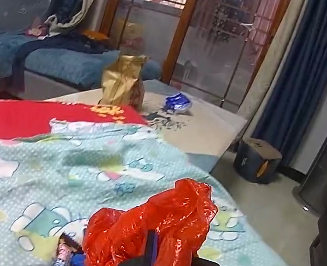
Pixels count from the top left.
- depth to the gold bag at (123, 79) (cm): 104.3
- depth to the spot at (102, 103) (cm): 106.8
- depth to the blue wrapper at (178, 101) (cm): 137.0
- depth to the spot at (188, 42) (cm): 248.9
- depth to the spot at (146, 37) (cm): 262.7
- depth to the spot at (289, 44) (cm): 182.7
